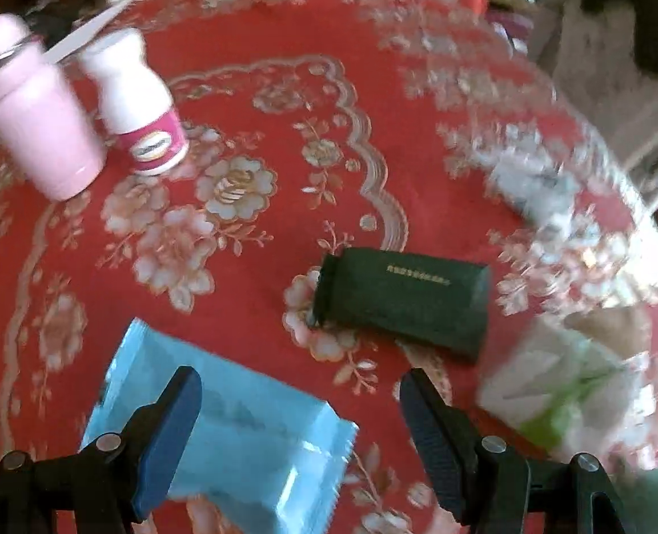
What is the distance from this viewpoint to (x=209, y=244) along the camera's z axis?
198 mm

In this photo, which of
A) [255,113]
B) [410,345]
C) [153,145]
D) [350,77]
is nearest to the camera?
[410,345]

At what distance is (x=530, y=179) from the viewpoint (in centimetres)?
19.3

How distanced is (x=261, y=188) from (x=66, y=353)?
16.1 cm

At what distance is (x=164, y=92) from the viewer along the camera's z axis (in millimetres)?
196

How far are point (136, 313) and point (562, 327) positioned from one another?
0.217 meters

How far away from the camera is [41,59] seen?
0.147 metres

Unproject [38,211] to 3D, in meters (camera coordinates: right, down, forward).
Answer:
(-0.244, -0.053, 0.221)

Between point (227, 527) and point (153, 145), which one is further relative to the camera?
point (153, 145)

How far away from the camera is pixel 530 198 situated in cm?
19.6

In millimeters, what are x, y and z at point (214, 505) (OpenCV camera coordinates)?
(-50, 108, 127)

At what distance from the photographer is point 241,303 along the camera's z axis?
0.585ft

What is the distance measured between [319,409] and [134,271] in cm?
13.8

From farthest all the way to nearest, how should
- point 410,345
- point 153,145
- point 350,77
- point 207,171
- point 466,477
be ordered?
point 350,77 > point 207,171 > point 153,145 > point 410,345 > point 466,477

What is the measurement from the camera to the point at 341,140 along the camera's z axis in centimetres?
24.3

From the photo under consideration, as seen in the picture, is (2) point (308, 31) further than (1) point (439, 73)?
Yes

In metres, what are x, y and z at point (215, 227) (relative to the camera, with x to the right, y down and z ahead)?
(-0.068, -0.024, 0.204)

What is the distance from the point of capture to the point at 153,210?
0.699 feet

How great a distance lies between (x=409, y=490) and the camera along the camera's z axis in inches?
5.18

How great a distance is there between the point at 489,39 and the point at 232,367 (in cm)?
50.4

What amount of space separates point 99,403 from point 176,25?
1.751 ft

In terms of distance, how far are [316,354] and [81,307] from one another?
0.482 feet
